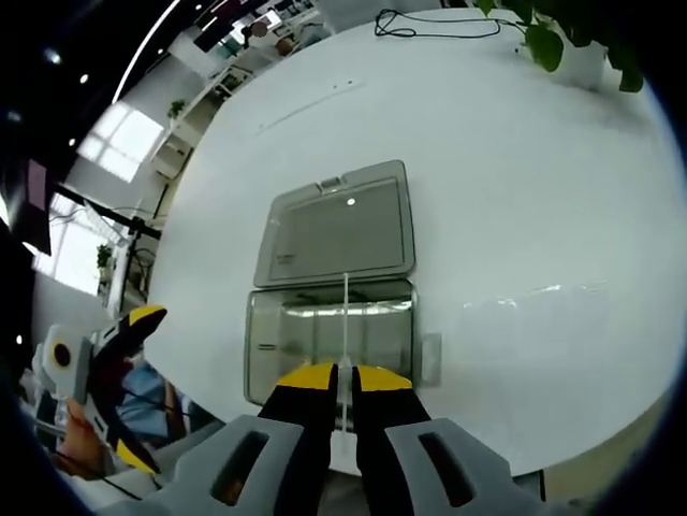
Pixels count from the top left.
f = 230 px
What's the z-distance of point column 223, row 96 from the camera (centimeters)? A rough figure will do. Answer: Maybe 273 cm.
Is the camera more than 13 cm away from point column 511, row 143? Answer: Yes
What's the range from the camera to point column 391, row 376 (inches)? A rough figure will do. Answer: About 4 in.
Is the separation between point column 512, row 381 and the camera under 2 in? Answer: No
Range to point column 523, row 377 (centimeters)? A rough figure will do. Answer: Point column 523, row 377 sits about 12 cm away.
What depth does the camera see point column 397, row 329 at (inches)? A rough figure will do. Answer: I'd say 7 in.
